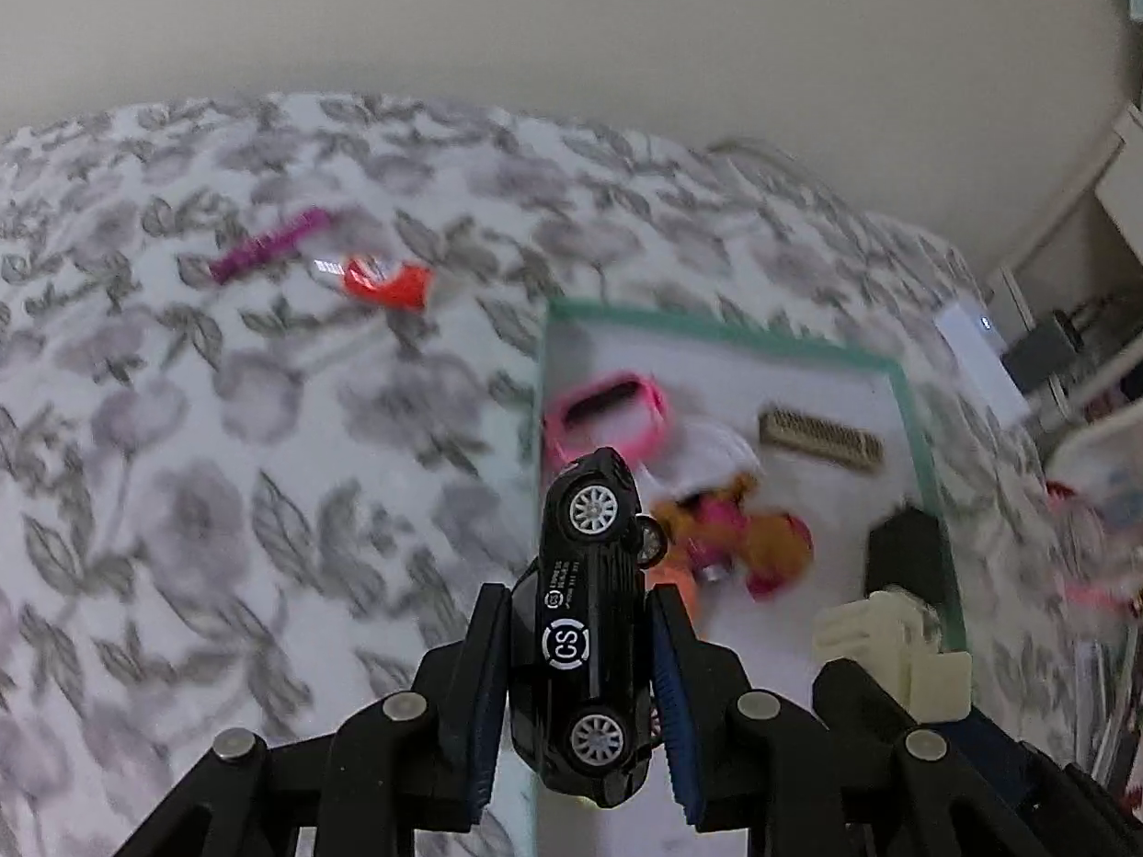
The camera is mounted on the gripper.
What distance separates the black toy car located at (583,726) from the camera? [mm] 95
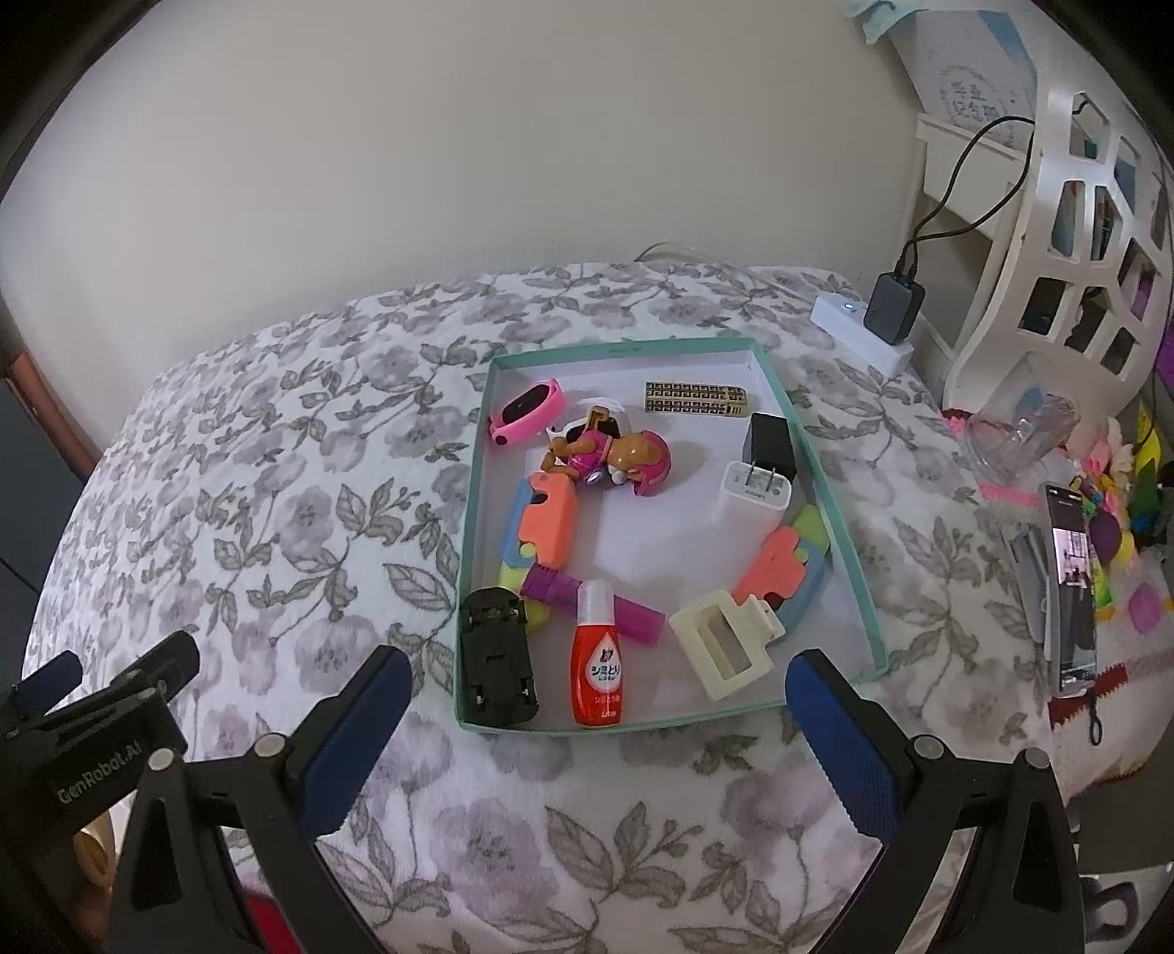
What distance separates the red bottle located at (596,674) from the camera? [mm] 212
